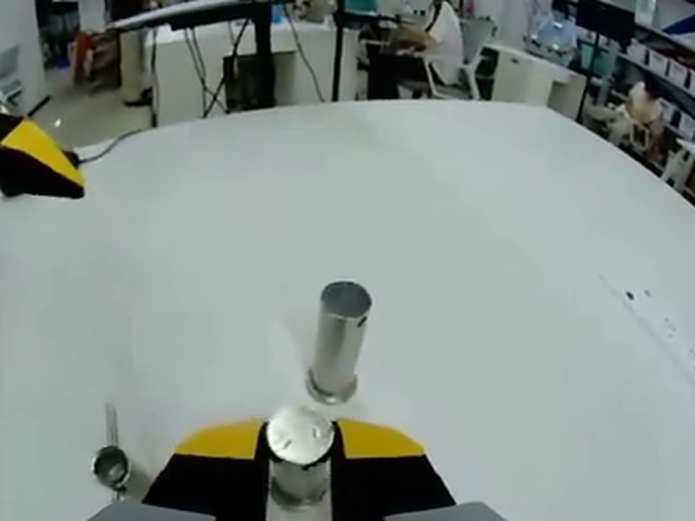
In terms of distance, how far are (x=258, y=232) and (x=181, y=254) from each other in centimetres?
6.0

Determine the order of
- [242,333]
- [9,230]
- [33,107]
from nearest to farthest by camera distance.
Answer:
[242,333], [9,230], [33,107]

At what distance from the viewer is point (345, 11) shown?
1484 mm

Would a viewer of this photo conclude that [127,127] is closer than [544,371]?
No

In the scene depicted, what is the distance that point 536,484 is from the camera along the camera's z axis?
14.0 cm

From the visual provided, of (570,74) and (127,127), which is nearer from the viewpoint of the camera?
(127,127)

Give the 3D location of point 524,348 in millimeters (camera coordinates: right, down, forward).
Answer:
(114, 55, 207)

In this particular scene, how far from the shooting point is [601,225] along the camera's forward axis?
13.83 inches

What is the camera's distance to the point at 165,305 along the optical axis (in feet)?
0.661

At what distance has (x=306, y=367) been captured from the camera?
0.605 feet

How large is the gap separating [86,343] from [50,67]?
6051 mm

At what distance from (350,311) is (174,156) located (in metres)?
0.325

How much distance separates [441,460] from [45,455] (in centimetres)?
19.6

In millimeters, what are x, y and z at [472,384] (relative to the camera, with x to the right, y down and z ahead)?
(71, 68, 186)

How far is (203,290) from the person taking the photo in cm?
21.6

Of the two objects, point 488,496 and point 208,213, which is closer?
point 488,496

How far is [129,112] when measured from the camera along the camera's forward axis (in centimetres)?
260.0

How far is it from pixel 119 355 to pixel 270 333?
8.9cm

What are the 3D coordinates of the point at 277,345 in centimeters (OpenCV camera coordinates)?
(-3.8, 4.7, 19.2)

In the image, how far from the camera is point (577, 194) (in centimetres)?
40.4

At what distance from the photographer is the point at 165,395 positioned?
6.21 inches

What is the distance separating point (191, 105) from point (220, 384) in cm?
188.7

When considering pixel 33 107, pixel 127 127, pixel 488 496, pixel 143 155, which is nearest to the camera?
pixel 488 496
